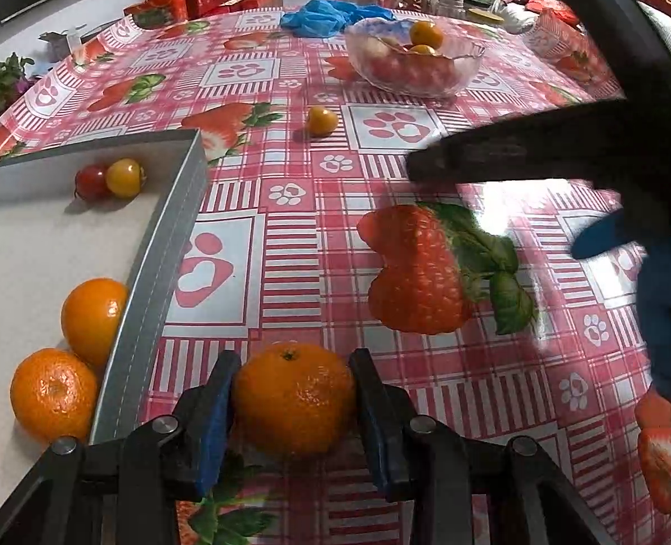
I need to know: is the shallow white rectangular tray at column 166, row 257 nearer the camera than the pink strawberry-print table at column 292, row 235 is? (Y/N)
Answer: Y.
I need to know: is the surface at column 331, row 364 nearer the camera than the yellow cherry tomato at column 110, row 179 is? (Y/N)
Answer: Y.
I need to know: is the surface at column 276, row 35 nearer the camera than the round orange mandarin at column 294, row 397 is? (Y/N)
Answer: N.
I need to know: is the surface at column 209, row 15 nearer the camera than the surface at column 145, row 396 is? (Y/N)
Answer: N.
